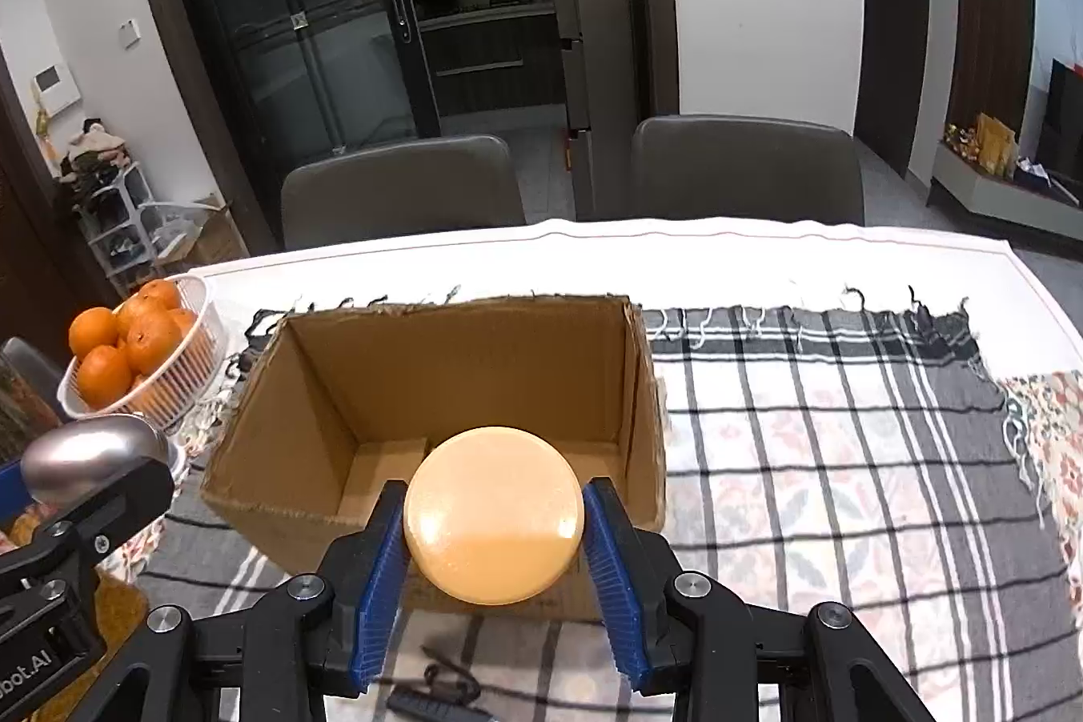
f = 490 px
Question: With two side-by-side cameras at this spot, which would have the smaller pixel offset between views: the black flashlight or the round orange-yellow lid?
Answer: The black flashlight

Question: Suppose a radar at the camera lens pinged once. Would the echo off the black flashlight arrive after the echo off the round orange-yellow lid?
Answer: Yes

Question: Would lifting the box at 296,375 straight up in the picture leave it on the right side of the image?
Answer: No

